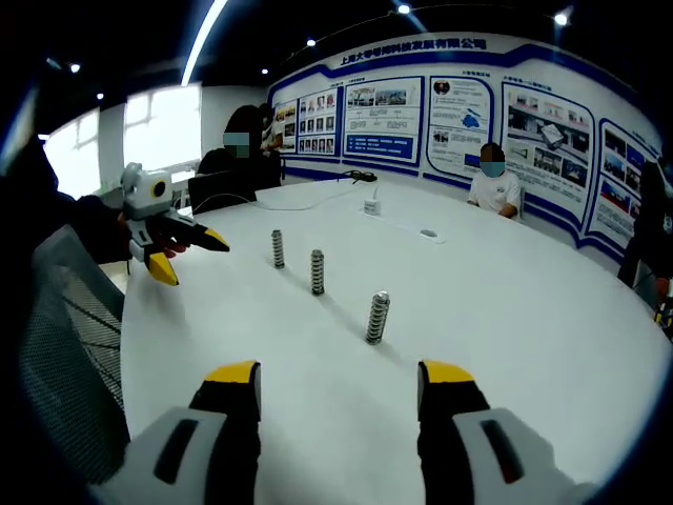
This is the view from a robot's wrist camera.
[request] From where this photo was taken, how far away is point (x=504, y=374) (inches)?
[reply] 6.3 in
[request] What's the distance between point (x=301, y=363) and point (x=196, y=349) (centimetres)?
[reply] 11.2 cm
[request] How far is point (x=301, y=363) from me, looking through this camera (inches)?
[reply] 7.3 in
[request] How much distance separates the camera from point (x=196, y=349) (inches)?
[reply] 7.0 in
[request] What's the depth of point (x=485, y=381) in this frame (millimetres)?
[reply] 157 mm
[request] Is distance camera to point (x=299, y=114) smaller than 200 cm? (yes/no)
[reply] No
